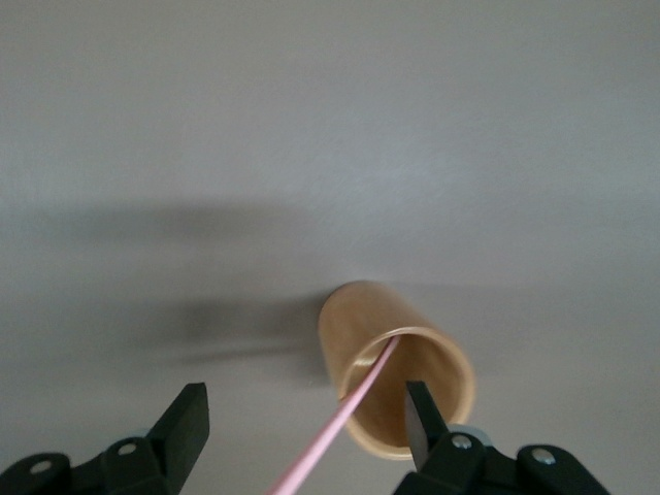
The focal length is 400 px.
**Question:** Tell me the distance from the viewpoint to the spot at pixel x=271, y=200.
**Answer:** The spot at pixel x=271, y=200 sits about 328 millimetres away.

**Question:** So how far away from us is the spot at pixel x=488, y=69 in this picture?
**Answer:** Somewhere near 331 millimetres.

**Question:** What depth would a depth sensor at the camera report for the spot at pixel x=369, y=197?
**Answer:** The camera is 335 millimetres from the spot at pixel x=369, y=197.

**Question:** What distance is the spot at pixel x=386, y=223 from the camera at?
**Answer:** I'd estimate 339 millimetres.

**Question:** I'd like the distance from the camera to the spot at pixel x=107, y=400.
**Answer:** Close to 335 millimetres.

